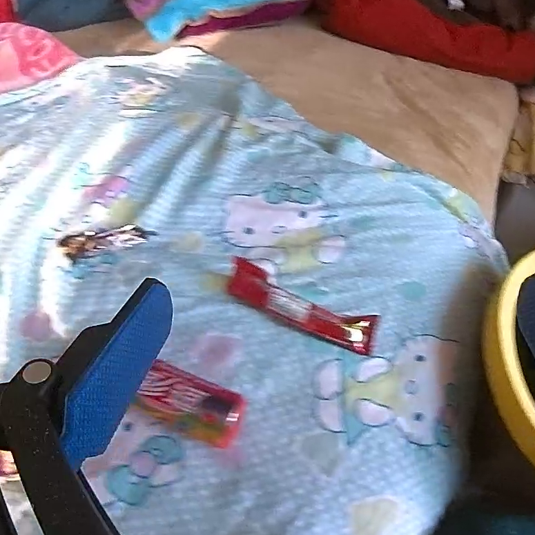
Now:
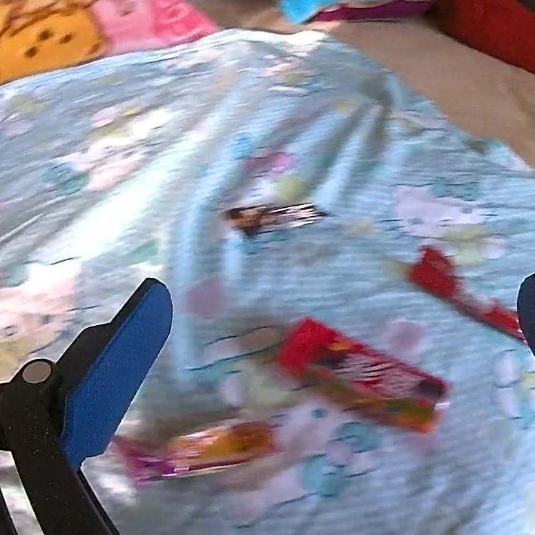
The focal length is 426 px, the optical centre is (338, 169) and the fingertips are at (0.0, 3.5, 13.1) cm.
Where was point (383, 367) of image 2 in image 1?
[171, 382]
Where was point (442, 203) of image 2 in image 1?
[277, 210]
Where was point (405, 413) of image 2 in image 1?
[200, 427]
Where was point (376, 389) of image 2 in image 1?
[166, 404]
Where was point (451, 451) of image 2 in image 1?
[261, 466]
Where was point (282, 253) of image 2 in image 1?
[109, 275]
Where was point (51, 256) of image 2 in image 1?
out of view
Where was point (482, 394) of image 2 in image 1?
[300, 406]
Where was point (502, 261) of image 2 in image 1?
[339, 264]
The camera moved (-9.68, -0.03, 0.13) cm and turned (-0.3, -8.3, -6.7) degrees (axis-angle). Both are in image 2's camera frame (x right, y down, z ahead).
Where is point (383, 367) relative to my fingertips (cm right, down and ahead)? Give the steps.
Same point in image 1: (171, 382)
Lens distortion: too large to triangulate
Depth: about 20.6 cm
Right of the camera: about 2.3 cm
Down from the camera: about 10.5 cm
From the fingertips = (right, down, depth) - fingertips = (2.3, 10.5, 20.6) - (0.0, 3.5, 13.1) = (2.3, 7.0, 7.5) cm
Would the fingertips close on that exact spot? no
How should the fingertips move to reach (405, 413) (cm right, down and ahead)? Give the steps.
Same point in image 1: (200, 427)
Lens distortion: too large to triangulate
Depth: about 19.4 cm
Right of the camera: about 3.5 cm
Down from the camera: about 12.8 cm
From the fingertips = (right, down, depth) - fingertips = (3.5, 12.8, 19.4) - (0.0, 3.5, 13.1) = (3.5, 9.3, 6.3) cm
Would the fingertips close on that exact spot? no
